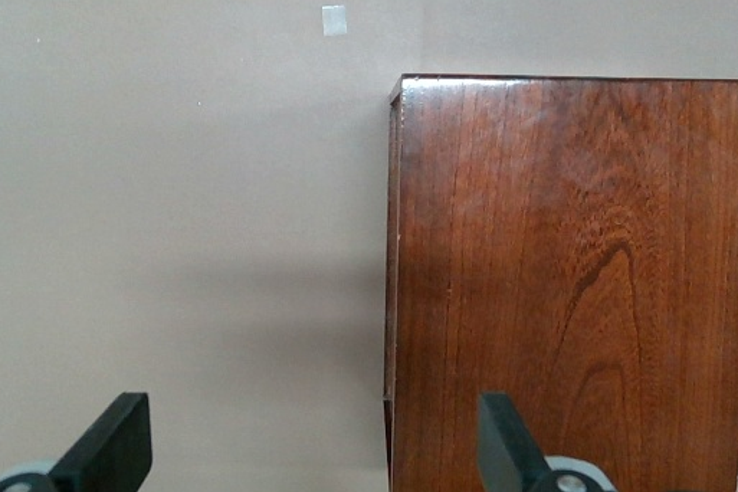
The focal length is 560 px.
Checking: how far is the dark reddish-brown wooden box located at (577, 295) from my camera right now? A rough figure will do. 0.40 m
Is the dark reddish-brown wooden box located at (577, 295) on the left or right of the gripper as seen in the photo? right
